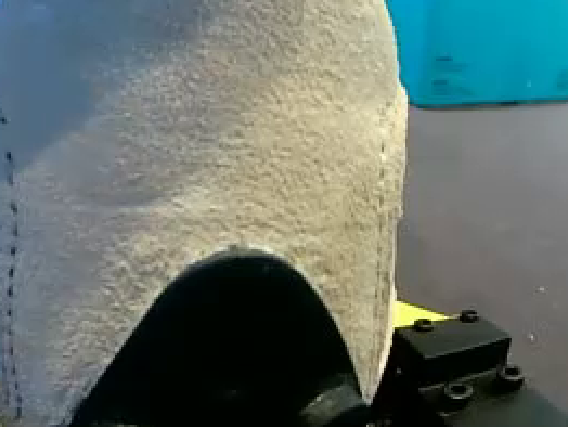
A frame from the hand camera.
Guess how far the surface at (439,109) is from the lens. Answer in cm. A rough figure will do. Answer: It's 42cm away.
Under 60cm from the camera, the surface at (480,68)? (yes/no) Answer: Yes
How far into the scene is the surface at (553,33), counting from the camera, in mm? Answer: The surface at (553,33) sits about 445mm away.
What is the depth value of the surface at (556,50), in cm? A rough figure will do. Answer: 46cm from the camera.
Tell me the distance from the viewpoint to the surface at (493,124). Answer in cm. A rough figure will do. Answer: The camera is 38cm from the surface at (493,124).
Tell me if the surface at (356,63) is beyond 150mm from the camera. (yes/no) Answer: No
